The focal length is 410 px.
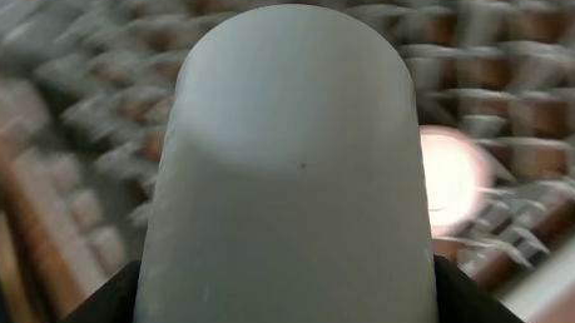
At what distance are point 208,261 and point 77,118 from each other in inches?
15.52

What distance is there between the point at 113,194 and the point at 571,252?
0.365 meters

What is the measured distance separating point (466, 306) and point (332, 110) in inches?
1.74

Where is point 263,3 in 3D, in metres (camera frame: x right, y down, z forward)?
(-0.022, -0.148, 0.374)

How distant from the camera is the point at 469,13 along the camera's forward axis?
31.8 centimetres

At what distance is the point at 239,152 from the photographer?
7.6 cm

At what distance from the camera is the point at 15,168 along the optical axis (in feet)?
1.491

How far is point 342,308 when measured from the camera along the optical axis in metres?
0.068

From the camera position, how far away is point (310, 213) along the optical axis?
0.235 ft

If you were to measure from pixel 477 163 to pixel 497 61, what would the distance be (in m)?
0.126

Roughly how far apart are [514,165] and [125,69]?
36.4 centimetres

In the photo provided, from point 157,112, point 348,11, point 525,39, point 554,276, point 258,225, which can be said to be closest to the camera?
point 258,225

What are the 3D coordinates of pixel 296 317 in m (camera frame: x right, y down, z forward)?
(0.001, 0.025, 0.067)

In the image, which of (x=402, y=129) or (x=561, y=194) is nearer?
(x=402, y=129)

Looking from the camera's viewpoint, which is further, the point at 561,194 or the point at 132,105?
the point at 132,105

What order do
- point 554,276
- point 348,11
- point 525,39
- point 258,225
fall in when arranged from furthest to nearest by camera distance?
point 348,11
point 525,39
point 554,276
point 258,225

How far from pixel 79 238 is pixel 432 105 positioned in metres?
0.285

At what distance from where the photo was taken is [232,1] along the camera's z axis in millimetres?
386

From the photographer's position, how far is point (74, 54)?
0.425 metres

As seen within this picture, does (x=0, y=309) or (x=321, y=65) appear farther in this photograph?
(x=0, y=309)

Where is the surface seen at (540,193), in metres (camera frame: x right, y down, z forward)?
(0.182, 0.023, 0.289)

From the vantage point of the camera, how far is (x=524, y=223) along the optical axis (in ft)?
0.953

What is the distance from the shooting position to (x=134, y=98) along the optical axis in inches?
15.91
